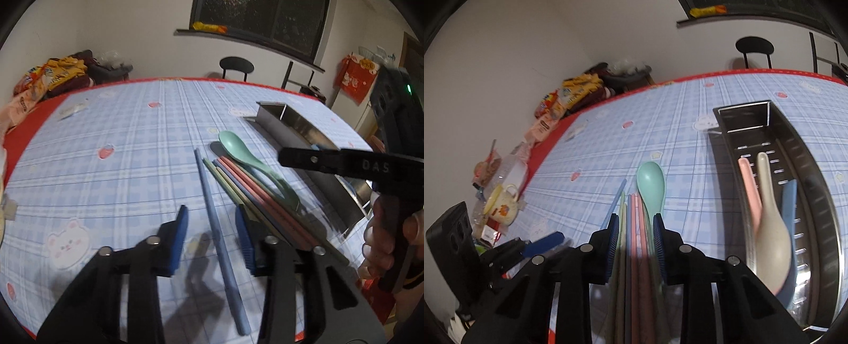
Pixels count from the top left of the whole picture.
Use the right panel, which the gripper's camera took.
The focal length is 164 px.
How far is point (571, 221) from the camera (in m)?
0.243
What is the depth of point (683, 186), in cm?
19.2
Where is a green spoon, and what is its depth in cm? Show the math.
Pixel: (651, 182)
Opposite edges: (640, 195), (665, 187)
Apparent size = √((665 − 640)² + (195 − 187)²) = 26 px
Actual size ≈ 3.3 cm
Depth = focal length × actual size ÷ apparent size = 164 × 3.3 ÷ 26 = 20.8 cm
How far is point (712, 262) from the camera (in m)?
0.065
